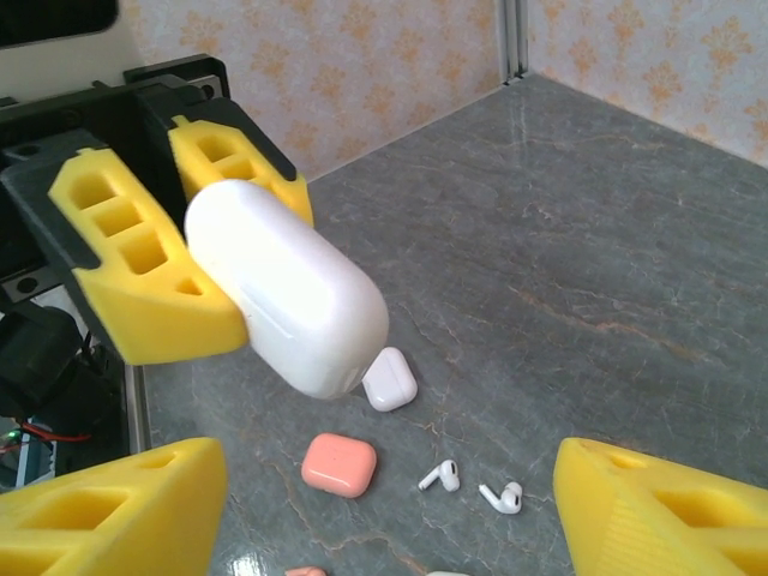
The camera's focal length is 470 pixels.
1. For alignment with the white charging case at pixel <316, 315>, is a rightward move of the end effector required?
no
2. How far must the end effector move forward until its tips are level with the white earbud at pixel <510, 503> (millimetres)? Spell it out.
one hundred sixty-one millimetres
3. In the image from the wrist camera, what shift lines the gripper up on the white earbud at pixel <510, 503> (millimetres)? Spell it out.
right by eighty-six millimetres; down by two hundred twelve millimetres
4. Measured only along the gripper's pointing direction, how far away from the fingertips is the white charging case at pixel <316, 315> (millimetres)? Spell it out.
twenty-one millimetres
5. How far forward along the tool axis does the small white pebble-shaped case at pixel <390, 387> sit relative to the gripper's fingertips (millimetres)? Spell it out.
two hundred sixty-four millimetres
